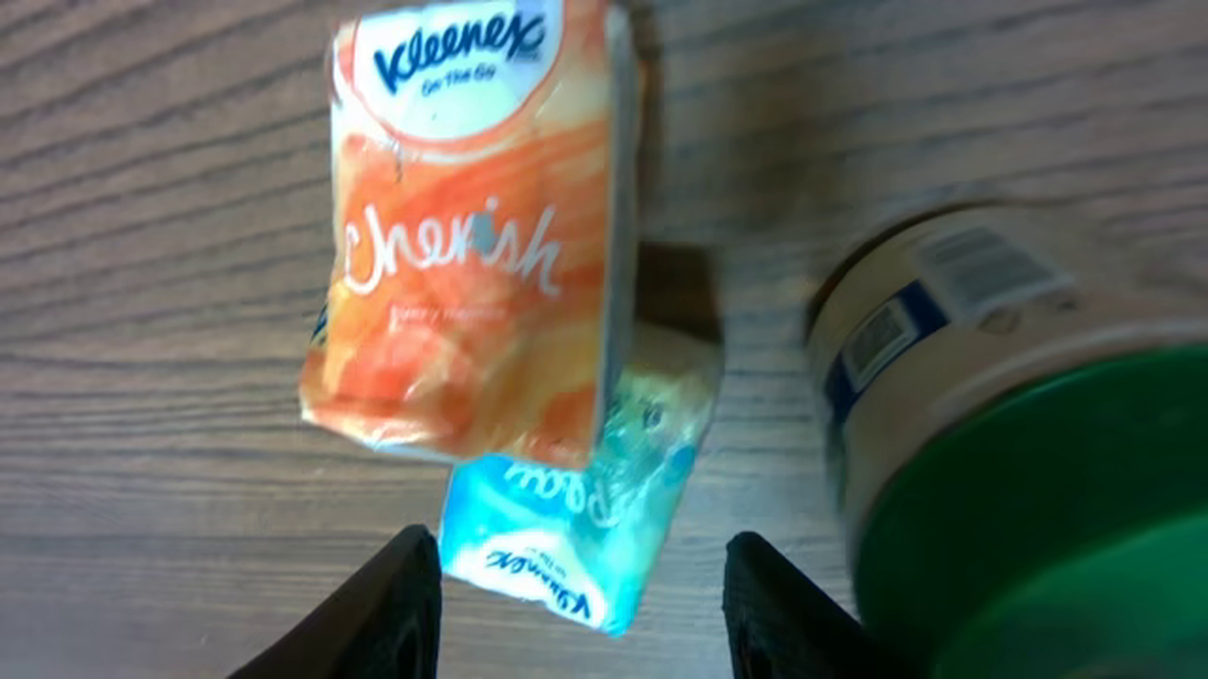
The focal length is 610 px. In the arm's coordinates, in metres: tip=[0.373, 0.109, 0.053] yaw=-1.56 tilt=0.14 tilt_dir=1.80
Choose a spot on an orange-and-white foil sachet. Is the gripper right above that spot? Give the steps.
Orange-and-white foil sachet: at (467, 355)
Where the gripper would land: (620, 441)
Gap right in the image: about -0.022 m
Gap up in the image: about 0.030 m
Image right, in the arm's axes = (cos(yaw), sin(yaw)) = (cos(-1.56), sin(-1.56)) = (0.011, -1.000)
Image up, in the arm's axes = (-sin(yaw), cos(yaw)) = (1.000, 0.011)
Move = gap right * image right + gap up * image up = -0.022 * (0.011, -1.000) + 0.030 * (1.000, 0.011) = (0.030, 0.022) m
Goal = tip + move = (0.373, 0.109) + (0.030, 0.022) = (0.403, 0.131) m
Distance to move = sqrt(0.030^2 + 0.022^2) = 0.037 m
Lined up (within 0.02 m)? 0.037 >= 0.02, so no
